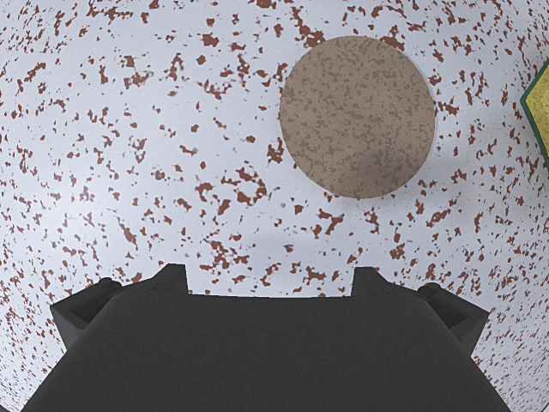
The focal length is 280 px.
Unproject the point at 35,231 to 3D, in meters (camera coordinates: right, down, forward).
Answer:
(-0.185, 0.020, 0.164)

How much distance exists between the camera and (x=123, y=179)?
0.517 feet

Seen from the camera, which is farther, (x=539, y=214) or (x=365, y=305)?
(x=539, y=214)

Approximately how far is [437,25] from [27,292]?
384mm

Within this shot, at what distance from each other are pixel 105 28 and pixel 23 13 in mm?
99

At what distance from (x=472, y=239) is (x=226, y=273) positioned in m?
0.178

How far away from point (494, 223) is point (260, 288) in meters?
0.183

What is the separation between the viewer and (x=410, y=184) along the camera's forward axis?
16.3 cm

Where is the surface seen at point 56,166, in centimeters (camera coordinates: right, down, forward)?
(-15.0, -2.7, 15.3)

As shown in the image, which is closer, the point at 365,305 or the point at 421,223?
the point at 365,305

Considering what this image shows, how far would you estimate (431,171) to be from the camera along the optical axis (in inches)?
6.37

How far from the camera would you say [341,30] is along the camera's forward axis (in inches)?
5.54

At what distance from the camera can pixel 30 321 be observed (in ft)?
0.604

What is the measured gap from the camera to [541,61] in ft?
0.463

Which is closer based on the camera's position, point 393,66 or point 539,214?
point 393,66

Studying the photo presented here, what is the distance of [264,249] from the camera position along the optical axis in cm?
17.0

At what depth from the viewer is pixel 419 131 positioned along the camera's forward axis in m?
0.152
